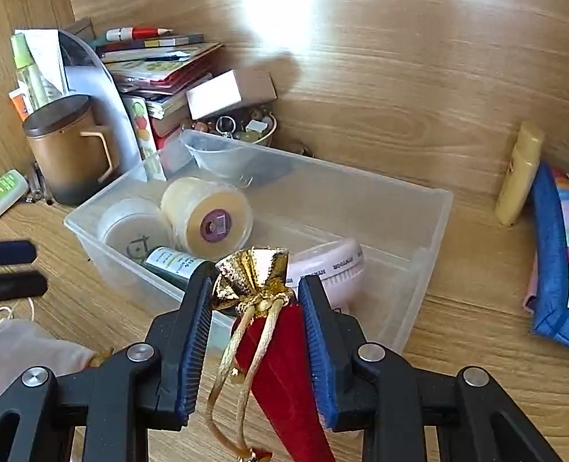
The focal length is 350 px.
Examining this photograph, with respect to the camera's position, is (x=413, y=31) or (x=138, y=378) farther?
(x=413, y=31)

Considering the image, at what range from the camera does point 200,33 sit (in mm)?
362

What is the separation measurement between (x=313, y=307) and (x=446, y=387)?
4.4 centimetres

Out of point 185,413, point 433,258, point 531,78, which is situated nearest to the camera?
point 185,413

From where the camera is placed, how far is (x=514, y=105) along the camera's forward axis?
0.880 feet

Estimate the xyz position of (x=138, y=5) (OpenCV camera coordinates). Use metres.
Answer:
(-0.186, -0.294, 0.362)

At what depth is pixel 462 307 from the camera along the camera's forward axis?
0.245m

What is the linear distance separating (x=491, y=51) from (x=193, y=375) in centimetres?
33.3

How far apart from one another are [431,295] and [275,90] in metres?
0.270

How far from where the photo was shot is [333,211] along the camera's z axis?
29.4cm

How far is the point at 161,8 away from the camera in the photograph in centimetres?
35.5

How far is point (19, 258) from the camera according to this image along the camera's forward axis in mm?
189

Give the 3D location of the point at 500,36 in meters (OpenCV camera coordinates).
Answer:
(0.198, -0.165, 0.235)

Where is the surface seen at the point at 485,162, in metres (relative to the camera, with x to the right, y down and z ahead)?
(0.210, -0.066, 0.319)

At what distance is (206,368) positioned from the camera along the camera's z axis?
223 mm

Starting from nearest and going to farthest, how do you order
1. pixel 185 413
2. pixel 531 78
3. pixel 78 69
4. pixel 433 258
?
pixel 185 413, pixel 433 258, pixel 531 78, pixel 78 69

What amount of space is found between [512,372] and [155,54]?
0.437 metres

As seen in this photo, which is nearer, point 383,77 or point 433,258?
point 433,258

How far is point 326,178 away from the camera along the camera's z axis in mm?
273

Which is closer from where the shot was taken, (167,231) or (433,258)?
(433,258)

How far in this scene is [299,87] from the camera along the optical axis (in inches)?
14.21

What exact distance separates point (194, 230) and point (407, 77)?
24.3 cm

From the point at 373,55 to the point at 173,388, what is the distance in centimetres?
33.0
